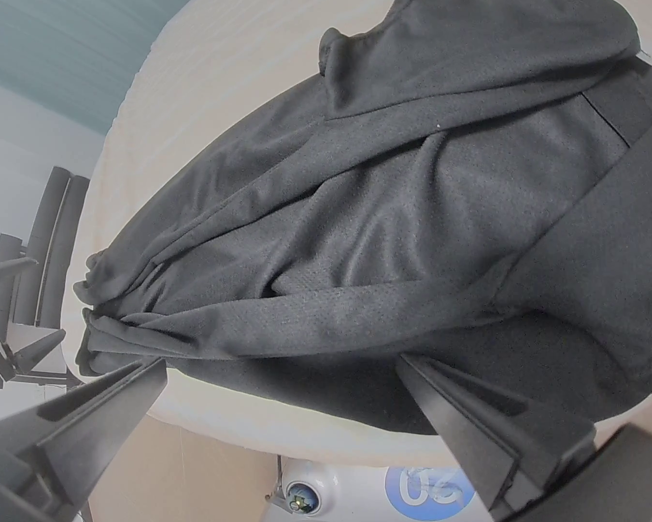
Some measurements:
Q: What's the camera depth reading for the point at (262, 204)?
(A) 9.5 centimetres
(B) 4.4 centimetres
(C) 14.1 centimetres
(D) 6.4 centimetres
A: C
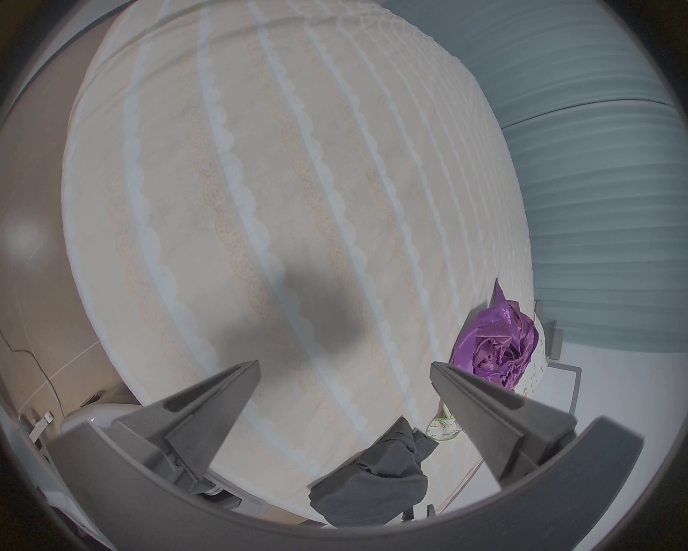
Q: What's the camera depth reading for the point at (414, 290)?
(A) 22.0 centimetres
(B) 37.2 centimetres
A: A
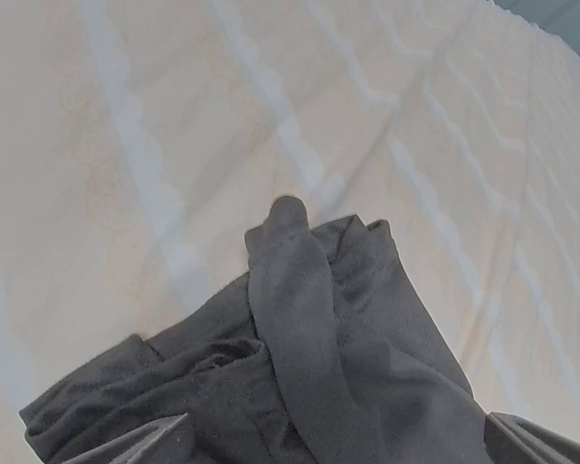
Q: What's the camera depth reading for the point at (350, 317)?
(A) 32.0 centimetres
(B) 11.2 centimetres
(C) 15.9 centimetres
(D) 22.6 centimetres
A: B
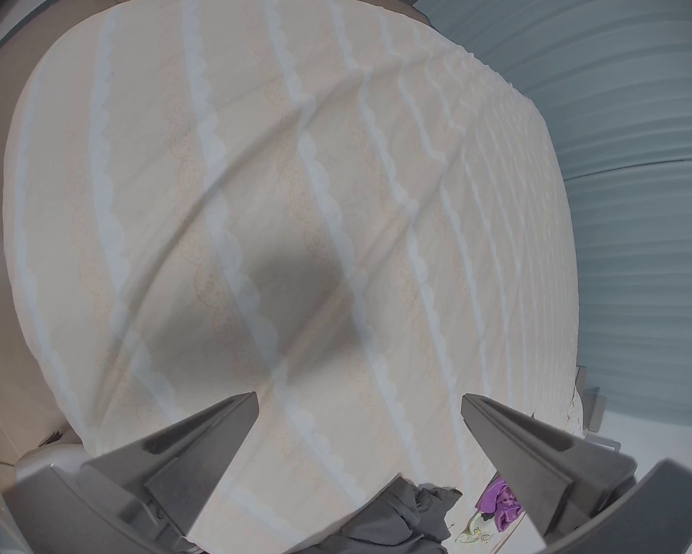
Q: What's the camera depth reading for the point at (216, 282)?
(A) 12.4 centimetres
(B) 7.4 centimetres
A: A
